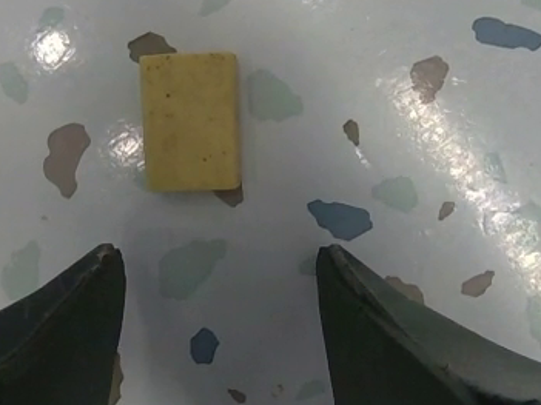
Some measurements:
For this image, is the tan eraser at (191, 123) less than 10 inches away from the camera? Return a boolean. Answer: True
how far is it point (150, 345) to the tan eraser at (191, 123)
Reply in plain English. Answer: roughly 2.4 inches
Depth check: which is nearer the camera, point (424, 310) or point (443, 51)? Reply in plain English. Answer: Point (424, 310), I think.
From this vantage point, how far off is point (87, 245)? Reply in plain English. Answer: About 6.3 inches.
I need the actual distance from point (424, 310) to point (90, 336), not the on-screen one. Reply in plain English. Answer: It comes to 2.3 inches.
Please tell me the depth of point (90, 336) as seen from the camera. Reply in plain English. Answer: Roughly 4.3 inches from the viewpoint.
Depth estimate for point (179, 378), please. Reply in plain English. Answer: 6.4 inches or so.
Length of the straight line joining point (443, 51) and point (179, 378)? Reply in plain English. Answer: The distance is about 4.2 inches.
